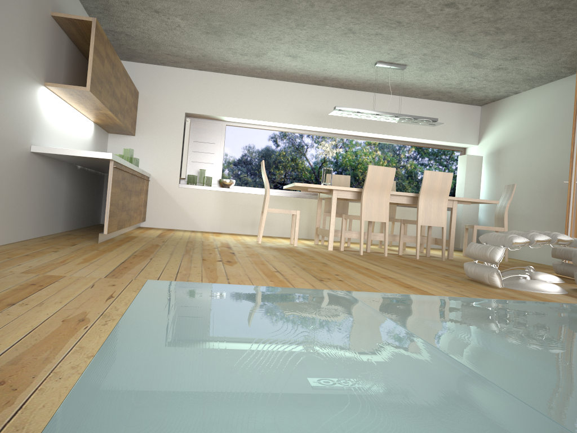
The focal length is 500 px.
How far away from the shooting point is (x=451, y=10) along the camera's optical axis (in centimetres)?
474

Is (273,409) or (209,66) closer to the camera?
(273,409)

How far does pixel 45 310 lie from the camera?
183 centimetres

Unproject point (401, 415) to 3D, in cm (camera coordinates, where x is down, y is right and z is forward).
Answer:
(48, 26, 113)

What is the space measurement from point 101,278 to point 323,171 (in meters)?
4.07

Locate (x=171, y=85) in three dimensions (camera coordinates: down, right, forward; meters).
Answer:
(-1.76, -1.77, 7.58)

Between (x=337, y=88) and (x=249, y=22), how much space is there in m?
2.84

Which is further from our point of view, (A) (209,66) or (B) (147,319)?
(A) (209,66)

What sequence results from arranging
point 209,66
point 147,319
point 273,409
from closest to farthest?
1. point 273,409
2. point 147,319
3. point 209,66

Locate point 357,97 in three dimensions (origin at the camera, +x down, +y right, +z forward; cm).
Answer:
(-169, 112, 809)

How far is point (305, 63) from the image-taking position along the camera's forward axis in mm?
6826

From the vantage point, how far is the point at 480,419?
115 cm

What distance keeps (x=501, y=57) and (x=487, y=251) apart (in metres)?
3.25

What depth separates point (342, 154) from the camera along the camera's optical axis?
27.8ft

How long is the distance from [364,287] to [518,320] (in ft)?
3.10

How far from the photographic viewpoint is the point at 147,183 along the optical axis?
739 centimetres

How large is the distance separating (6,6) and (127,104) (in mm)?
3101

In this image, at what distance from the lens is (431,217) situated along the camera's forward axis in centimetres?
576

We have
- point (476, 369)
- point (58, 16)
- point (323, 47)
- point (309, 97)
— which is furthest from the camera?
point (309, 97)

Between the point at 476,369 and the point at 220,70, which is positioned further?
the point at 220,70

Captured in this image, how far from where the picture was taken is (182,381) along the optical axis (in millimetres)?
1227

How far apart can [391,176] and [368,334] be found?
4.02 meters

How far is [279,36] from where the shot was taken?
19.1ft
